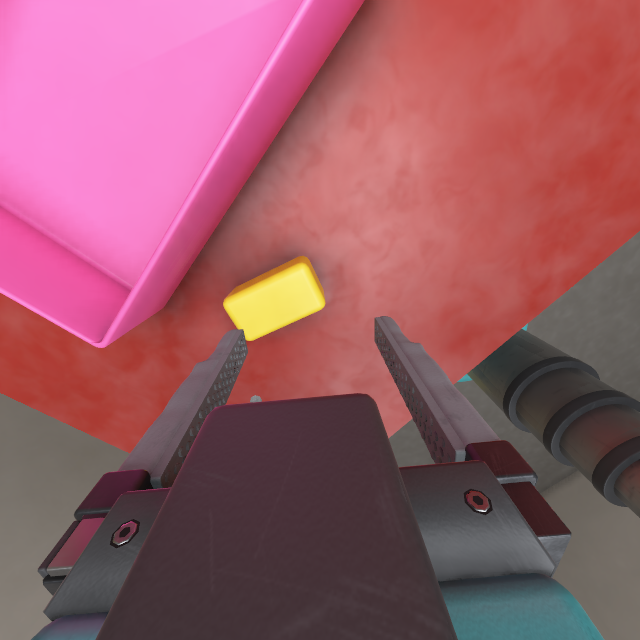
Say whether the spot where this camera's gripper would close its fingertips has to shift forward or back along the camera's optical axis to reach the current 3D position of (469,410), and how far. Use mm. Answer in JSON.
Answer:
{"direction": "back", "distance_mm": 83}

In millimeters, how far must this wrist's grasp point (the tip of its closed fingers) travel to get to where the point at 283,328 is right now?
147

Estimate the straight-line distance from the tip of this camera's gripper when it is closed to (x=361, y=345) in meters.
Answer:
0.166

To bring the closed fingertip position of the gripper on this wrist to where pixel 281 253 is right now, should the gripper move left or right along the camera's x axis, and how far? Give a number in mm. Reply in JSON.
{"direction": "left", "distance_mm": 34}

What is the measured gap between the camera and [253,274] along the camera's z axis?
0.285m

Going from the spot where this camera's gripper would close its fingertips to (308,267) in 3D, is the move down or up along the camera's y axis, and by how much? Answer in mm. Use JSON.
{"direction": "up", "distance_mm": 57}

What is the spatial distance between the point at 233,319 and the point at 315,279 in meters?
0.086

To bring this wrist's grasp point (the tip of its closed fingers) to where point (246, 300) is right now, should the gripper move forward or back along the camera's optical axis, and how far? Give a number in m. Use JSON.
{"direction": "forward", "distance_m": 0.075}

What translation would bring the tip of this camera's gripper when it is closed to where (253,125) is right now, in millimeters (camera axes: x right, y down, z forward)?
(-37, -135, 3)

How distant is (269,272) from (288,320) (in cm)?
5.3

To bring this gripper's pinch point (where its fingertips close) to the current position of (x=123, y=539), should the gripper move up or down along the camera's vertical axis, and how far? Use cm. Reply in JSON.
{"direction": "down", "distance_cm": 3.1}

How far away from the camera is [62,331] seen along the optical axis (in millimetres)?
302

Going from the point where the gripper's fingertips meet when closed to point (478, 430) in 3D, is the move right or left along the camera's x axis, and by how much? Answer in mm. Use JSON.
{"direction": "right", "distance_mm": 53}

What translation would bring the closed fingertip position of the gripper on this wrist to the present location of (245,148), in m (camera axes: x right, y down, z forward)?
(-0.046, -0.129, 0.017)

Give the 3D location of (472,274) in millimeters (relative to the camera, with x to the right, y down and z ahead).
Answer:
(168, -50, 294)

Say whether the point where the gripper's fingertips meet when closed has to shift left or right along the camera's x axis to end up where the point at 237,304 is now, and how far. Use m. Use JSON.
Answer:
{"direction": "left", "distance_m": 0.070}

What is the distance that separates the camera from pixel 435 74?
225 millimetres

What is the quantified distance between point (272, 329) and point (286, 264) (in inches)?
2.56

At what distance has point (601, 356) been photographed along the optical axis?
123.3 cm

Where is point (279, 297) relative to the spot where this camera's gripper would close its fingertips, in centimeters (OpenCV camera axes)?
(-3.1, -3.0, 7.5)
